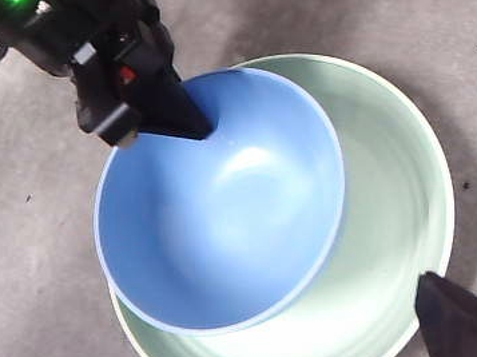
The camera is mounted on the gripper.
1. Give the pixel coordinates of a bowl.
(218, 197)
